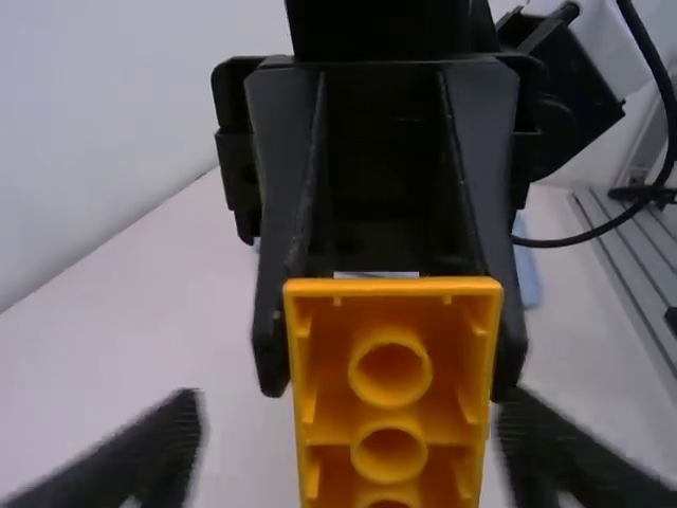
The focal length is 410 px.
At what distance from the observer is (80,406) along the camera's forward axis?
1.102 feet

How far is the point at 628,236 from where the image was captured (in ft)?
2.03

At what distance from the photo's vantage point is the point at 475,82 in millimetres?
104

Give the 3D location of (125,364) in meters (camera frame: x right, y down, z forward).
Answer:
(-0.205, 0.098, 0.377)

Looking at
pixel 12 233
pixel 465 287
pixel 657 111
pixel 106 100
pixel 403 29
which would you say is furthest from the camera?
pixel 657 111

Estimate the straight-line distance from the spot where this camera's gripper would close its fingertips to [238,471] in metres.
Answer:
0.26

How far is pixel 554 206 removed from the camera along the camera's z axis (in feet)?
2.53

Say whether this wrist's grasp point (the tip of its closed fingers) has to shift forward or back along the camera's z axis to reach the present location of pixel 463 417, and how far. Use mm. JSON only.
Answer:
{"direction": "back", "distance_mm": 25}

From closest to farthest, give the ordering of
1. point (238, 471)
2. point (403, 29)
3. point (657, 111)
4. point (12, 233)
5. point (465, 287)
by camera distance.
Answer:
point (465, 287) → point (403, 29) → point (238, 471) → point (12, 233) → point (657, 111)

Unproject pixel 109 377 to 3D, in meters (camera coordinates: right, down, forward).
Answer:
(-0.211, 0.106, 0.363)

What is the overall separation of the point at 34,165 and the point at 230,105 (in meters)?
0.45

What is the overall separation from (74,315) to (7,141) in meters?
0.19

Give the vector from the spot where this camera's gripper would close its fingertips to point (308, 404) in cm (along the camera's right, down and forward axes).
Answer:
(-0.7, -1.0, -2.7)

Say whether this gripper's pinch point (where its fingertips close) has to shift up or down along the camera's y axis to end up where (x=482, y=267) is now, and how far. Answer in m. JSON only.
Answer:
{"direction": "up", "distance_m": 0.033}

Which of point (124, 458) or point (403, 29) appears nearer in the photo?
point (124, 458)

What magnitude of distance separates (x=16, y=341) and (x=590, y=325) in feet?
2.00

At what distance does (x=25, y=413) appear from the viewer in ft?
1.07

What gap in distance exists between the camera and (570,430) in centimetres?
7.0

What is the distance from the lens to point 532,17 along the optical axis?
7.74 inches

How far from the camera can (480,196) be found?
0.260 feet

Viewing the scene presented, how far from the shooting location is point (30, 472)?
290 mm

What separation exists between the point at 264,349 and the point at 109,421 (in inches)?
13.37

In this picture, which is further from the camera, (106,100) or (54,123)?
(106,100)

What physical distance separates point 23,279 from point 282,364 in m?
0.53

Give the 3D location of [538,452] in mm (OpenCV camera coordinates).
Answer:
(33, 34, 71)

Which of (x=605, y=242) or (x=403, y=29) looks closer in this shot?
(x=403, y=29)

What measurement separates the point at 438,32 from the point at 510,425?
112mm
